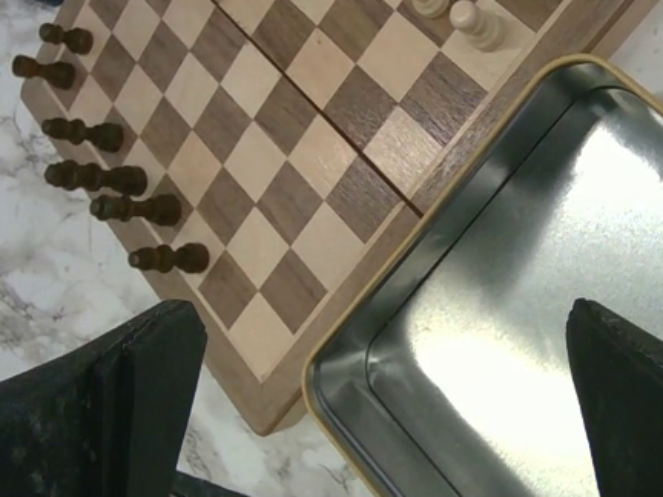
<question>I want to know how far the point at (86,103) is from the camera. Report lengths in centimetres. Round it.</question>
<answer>42 centimetres</answer>
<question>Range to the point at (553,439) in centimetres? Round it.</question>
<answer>28 centimetres</answer>
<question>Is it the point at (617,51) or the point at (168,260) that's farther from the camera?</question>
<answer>the point at (168,260)</answer>
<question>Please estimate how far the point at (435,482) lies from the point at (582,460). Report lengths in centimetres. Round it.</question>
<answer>7 centimetres</answer>
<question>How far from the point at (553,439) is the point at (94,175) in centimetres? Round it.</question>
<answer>26 centimetres</answer>
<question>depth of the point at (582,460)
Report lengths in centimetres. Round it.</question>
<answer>27 centimetres</answer>
